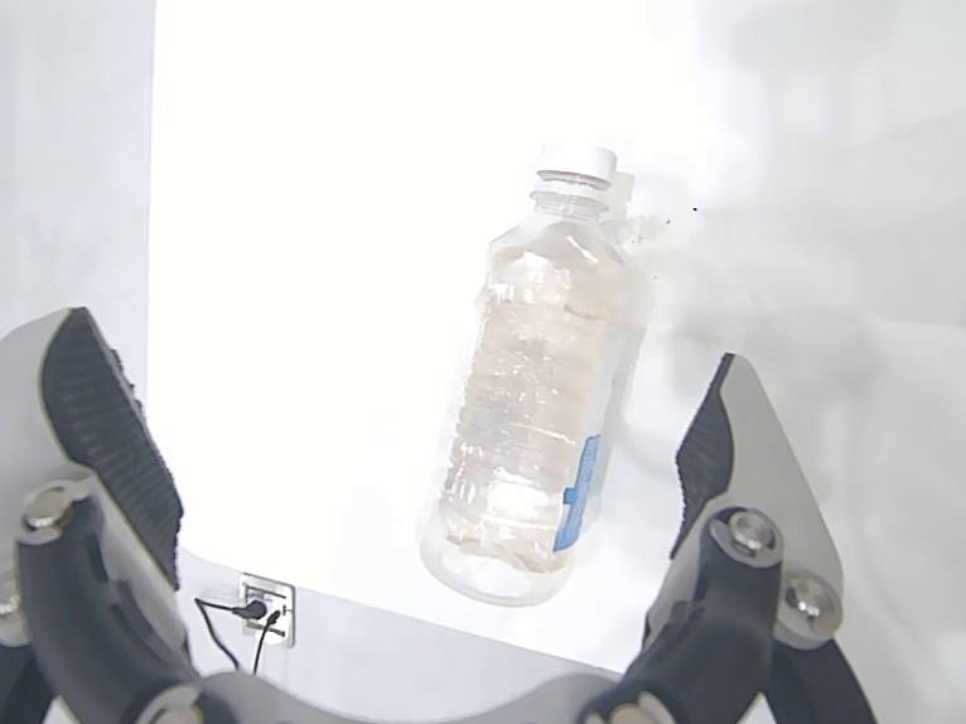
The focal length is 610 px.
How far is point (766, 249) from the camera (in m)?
0.243
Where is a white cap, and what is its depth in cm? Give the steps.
Pixel: (588, 164)
Opposite edges: (540, 156), (614, 170)
Apparent span = sqrt((614 - 540)^2 + (170 - 156)^2) = 75 px
True span: about 2.8 cm
Depth = focal length * true span / apparent span = 610 * 2.8 / 75 = 22.8 cm
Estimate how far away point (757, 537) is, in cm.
8.9
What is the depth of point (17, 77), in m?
1.221
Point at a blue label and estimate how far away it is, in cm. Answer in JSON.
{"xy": [581, 488], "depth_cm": 23.3}
